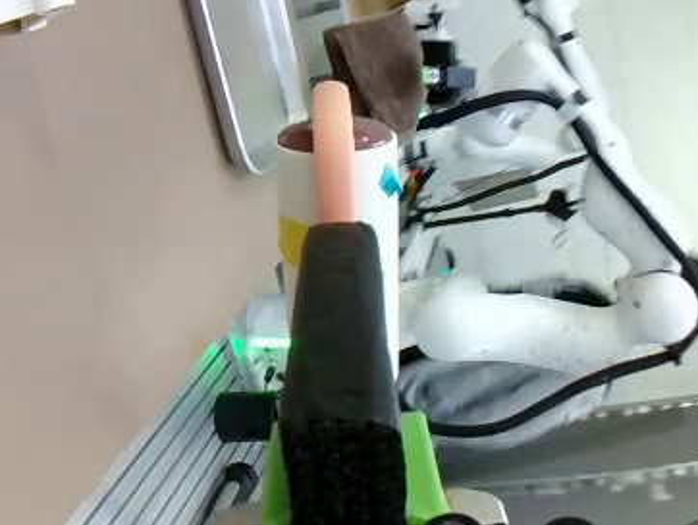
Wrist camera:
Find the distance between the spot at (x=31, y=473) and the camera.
Approx. 45 centimetres.

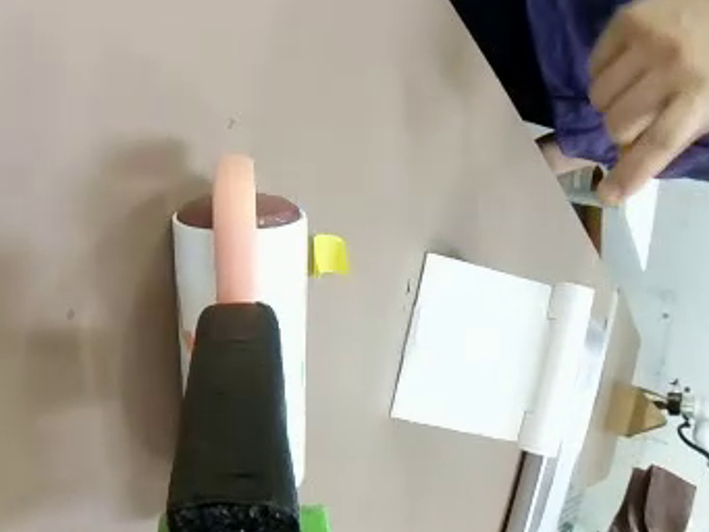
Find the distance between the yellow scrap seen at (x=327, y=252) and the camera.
Approx. 34 centimetres.

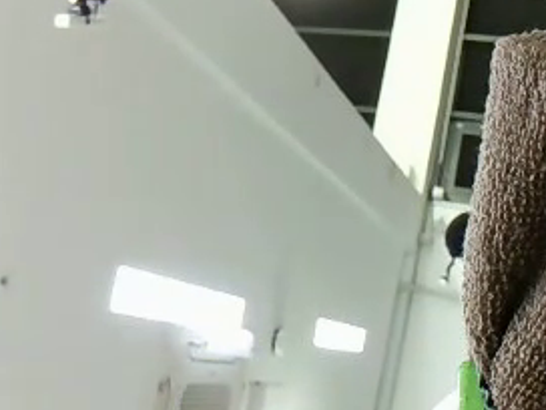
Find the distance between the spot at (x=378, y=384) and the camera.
Approx. 533 centimetres.

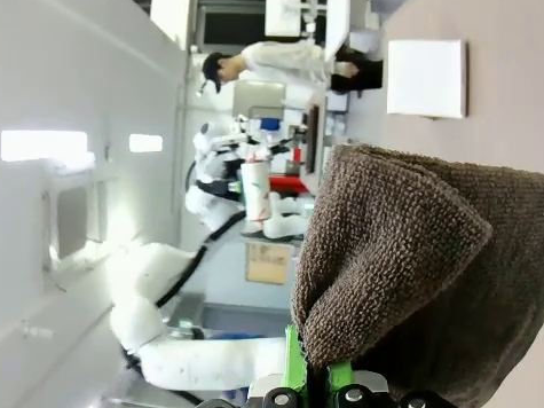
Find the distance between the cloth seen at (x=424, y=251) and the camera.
Approx. 11 centimetres.

